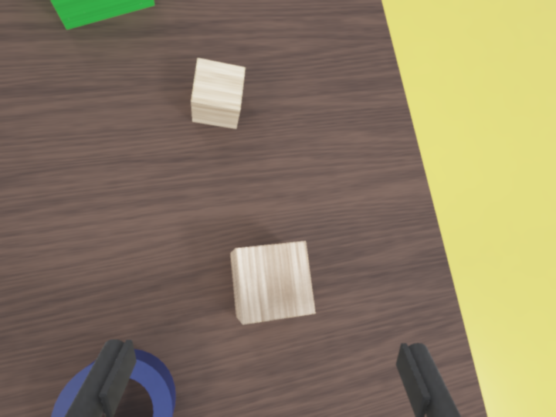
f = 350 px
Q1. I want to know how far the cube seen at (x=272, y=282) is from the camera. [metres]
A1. Roughly 0.156 m

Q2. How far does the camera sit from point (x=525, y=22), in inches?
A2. Roughly 10.5 in

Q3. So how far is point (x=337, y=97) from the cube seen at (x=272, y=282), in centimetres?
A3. Roughly 12.7 cm

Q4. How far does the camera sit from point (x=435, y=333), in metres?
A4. Roughly 0.203 m

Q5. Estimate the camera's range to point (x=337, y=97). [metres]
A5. Roughly 0.220 m

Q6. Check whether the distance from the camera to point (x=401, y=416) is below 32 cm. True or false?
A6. True

